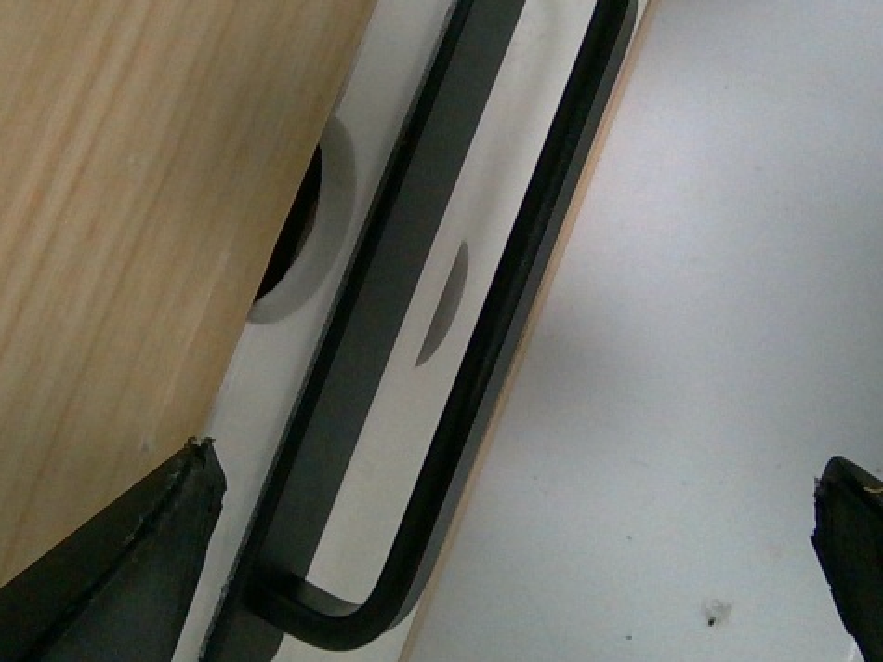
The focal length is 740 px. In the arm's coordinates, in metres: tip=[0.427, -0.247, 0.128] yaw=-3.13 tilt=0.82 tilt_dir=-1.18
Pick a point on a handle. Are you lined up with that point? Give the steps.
Handle: pixel (579, 116)
Spot straight below the gripper: (645, 463)
Gap right in the picture ≈ 0.004 m
Gap up in the picture ≈ 0.071 m
Picture right, in the arm's axes = (cos(yaw), sin(yaw)) = (cos(-3.13), sin(-3.13)) = (-1.000, -0.012)
Picture up, in the arm's axes = (-sin(yaw), cos(yaw)) = (0.012, -1.000)
Move = gap right * picture right + gap up * picture up = 0.004 * (-1.000, -0.012) + 0.071 * (0.012, -1.000) = (-0.003, -0.071) m
Goal = tip + move = (0.427, -0.247) + (-0.003, -0.071) = (0.424, -0.318) m
Distance to move = sqrt((-0.003)^2 + (-0.071)^2) = 0.071 m
Lined up (within 0.02 m)? 0.071 >= 0.02, so no
